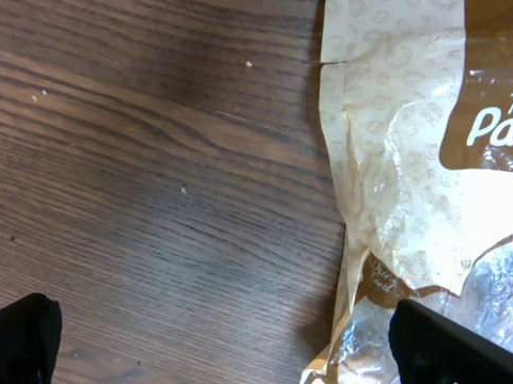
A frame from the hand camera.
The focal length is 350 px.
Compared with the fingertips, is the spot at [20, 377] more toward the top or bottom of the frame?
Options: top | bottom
bottom
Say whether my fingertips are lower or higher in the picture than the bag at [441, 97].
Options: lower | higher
lower
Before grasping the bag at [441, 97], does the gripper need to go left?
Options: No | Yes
No
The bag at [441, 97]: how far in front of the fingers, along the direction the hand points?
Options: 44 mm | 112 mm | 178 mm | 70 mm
44 mm
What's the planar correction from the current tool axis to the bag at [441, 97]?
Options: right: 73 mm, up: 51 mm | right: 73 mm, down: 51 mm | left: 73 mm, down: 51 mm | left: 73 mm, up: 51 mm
right: 73 mm, up: 51 mm
